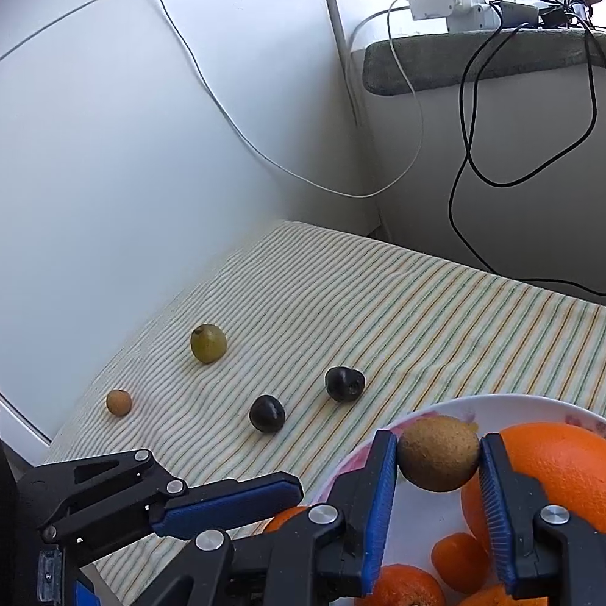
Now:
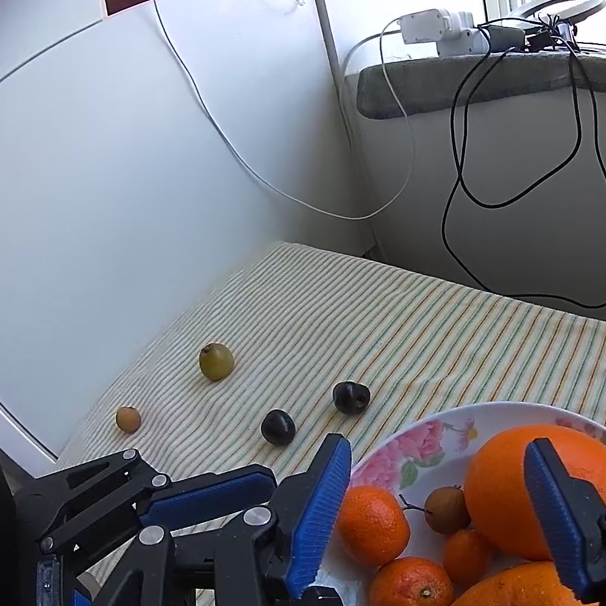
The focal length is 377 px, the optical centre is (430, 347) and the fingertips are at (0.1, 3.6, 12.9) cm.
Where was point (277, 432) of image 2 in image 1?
[265, 419]
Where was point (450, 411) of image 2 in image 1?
[450, 402]
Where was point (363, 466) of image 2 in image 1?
[352, 460]
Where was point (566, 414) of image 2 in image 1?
[575, 410]
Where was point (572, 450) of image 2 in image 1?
[582, 452]
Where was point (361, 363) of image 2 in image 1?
[357, 347]
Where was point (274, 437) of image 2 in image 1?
[263, 424]
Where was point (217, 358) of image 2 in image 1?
[209, 339]
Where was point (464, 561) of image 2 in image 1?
[457, 570]
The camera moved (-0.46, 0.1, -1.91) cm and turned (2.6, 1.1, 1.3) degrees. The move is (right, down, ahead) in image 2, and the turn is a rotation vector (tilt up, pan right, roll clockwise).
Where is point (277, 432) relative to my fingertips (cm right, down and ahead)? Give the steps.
Same point in image 1: (265, 419)
Lens distortion: significant, but it mostly cancels in the depth
Without the rotation = (265, 419) rotated by (-2.6, -1.1, -1.3) degrees = (256, 442)
Parallax in x = 256 - 277 = -21 px
Pixels from centre = 256 - 430 = -174 px
Depth = (focal length * move right - pixels from centre * move ahead) / parallax = (377 * (-0.46) - (-174) * (-1.91)) / (-21) = (-173.42 - 332.34) / (-21) = -505.76 / (-21) = 24.1 cm
Right of the camera ≈ -10.6 cm
Down from the camera ≈ 5.9 cm
Offset = (right, down, depth) - fingertips = (-10.6, 5.9, 24.1) - (0.1, 3.6, 12.9) = (-10.7, 2.3, 11.2) cm
Between the fingers? no
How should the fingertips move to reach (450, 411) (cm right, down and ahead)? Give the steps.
Same point in image 1: (450, 402)
Lens distortion: small
Without the rotation = (450, 402) rotated by (-2.6, -1.1, -1.3) degrees = (444, 419)
Parallax in y = 419 - 411 = 8 px, too small to triangulate
Depth by eye ≈ 20.7 cm
Right of the camera = (x - centre x) * depth / focal length = (450 - 430) * 20.7 / 377 = 1.1 cm
Down from the camera = (y - centre y) * depth / focal length = (411 - 347) * 20.7 / 377 = 3.5 cm
Offset = (right, down, depth) - fingertips = (1.1, 3.5, 20.7) - (0.1, 3.6, 12.9) = (1.0, -0.1, 7.8) cm
Between the fingers? no
